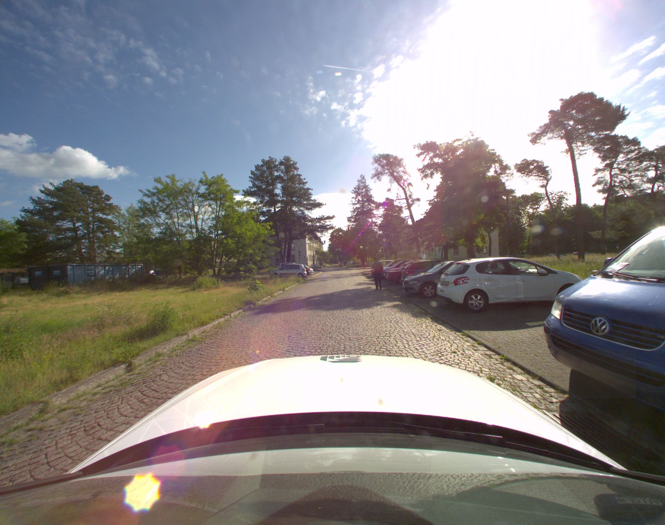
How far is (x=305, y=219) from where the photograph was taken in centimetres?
4310

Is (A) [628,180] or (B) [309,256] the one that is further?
(B) [309,256]

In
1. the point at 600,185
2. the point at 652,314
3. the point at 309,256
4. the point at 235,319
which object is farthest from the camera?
the point at 309,256

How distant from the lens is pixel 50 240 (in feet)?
144

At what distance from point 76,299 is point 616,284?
18.3 meters

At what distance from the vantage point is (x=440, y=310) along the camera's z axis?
7498 mm

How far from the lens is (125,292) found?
15264mm

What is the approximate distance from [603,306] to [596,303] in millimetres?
81

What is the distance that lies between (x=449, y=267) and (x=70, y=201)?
63.4 metres

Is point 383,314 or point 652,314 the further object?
point 383,314

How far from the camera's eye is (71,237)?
4474cm

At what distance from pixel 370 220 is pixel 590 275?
2611 inches

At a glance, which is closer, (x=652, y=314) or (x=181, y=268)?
(x=652, y=314)

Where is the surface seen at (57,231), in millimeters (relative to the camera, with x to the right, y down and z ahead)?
(-47802, -4937, 42524)

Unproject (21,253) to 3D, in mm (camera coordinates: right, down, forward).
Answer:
(-59608, -1435, 46940)

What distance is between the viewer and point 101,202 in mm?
51546

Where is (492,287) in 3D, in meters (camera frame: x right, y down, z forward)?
(4.36, 0.74, 6.97)

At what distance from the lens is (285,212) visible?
40972mm

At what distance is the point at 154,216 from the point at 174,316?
22.1 m

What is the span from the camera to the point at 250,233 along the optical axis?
76.4 feet

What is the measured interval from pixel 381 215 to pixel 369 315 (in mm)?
59282

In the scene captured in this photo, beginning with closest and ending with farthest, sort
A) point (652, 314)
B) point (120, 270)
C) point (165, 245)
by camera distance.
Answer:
point (652, 314) < point (120, 270) < point (165, 245)

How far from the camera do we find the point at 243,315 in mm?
7853
